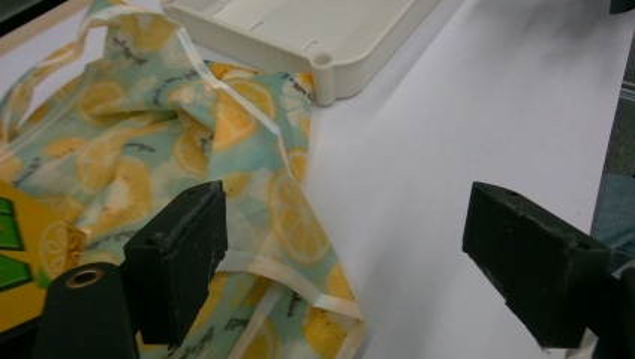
sensor-to-point at (409, 42) distance = 28 cm
the point at (166, 329) distance from viewpoint = 7 cm
depth at the point at (381, 283) = 17 cm
viewer distance to the point at (442, 269) = 18 cm
distance the point at (372, 47) to the point at (381, 283) = 15 cm
